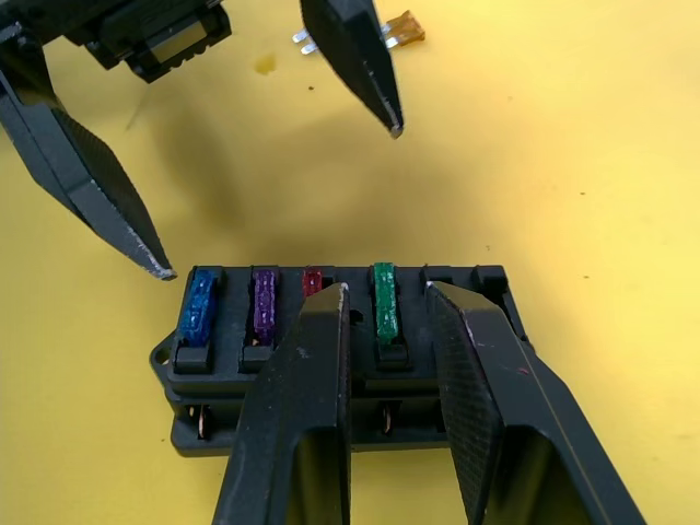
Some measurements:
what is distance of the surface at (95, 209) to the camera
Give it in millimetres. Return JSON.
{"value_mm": 101}
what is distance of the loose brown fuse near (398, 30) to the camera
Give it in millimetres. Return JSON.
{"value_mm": 207}
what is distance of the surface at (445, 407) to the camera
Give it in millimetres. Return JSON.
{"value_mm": 88}
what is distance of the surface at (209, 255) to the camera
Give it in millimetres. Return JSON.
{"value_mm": 158}
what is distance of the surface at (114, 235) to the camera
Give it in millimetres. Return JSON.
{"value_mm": 101}
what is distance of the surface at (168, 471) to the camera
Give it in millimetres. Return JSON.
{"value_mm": 127}
